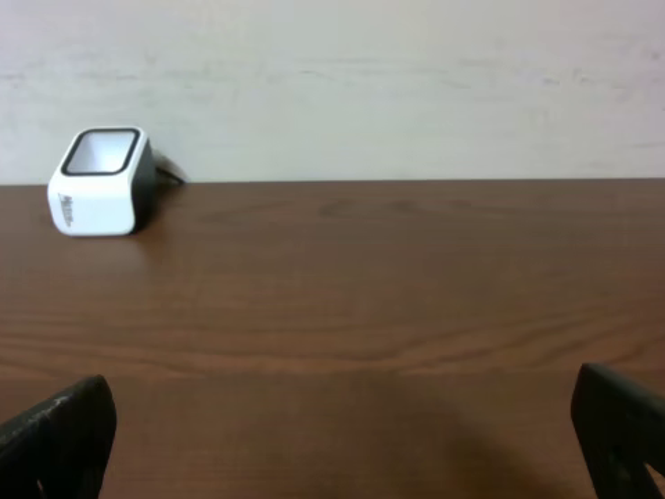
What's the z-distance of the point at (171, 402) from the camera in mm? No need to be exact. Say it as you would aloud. two hundred ninety-seven millimetres
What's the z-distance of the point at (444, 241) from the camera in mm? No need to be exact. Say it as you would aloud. four hundred seventy-one millimetres
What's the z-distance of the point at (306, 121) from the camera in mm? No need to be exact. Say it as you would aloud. five hundred sixty-nine millimetres
